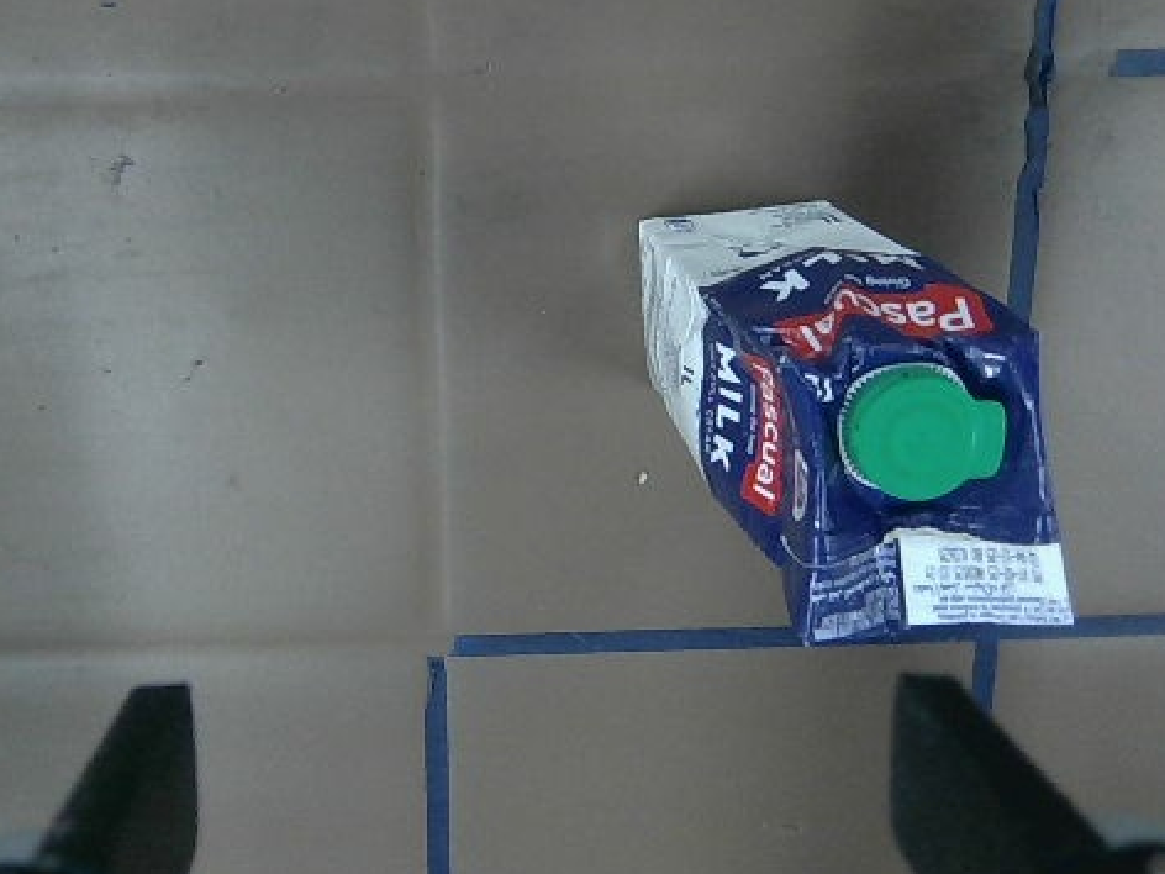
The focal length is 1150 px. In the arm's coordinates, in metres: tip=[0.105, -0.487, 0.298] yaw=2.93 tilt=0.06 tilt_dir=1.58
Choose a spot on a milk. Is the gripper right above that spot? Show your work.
Milk: pixel (840, 428)
Where the gripper would land: (477, 320)
Offset right in the picture ≈ 0.082 m
Offset up in the picture ≈ 0.005 m (measured in the arm's xy plane; from this camera angle, the point appears below the landing spot)
Picture right, in the arm's axes = (cos(yaw), sin(yaw)) = (cos(2.93), sin(2.93)) = (-0.978, 0.210)
Picture up, in the arm's axes = (-sin(yaw), cos(yaw)) = (-0.210, -0.978)
Move = offset right × picture right + offset up × picture up = 0.082 × (-0.978, 0.210) + 0.005 × (-0.210, -0.978) = (-0.081, 0.012) m
Goal = tip + move = (0.105, -0.487) + (-0.081, 0.012) = (0.024, -0.475) m
Length of the move = √((-0.081)² + 0.012²) = 0.082 m
Lined up (within 0.02 m)? 0.082 ≥ 0.02, so no
